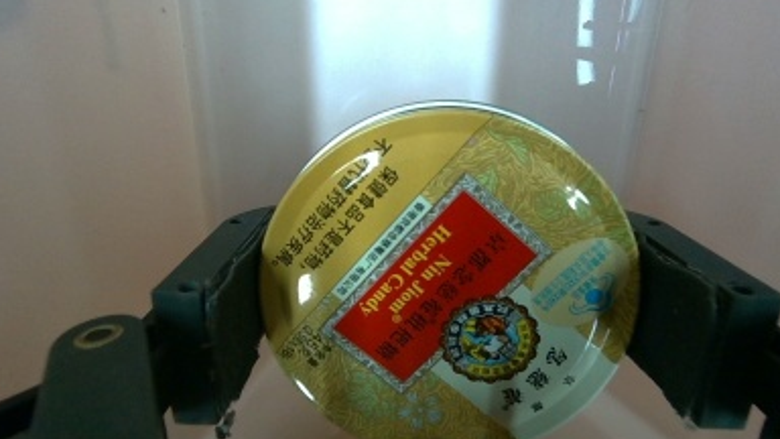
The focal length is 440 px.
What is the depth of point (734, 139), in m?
0.150
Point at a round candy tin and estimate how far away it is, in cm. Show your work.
Position in the image: (449, 265)
Edges: (263, 275), (636, 275)
Size in pixels = 636 - 263 = 373 px
Actual size ~ 6.2 cm
Distance from the camera = focal length * actual size / size in pixels = 440 * 6.2 / 373 = 7.3 cm
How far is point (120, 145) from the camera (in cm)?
14.3
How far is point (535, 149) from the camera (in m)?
0.068
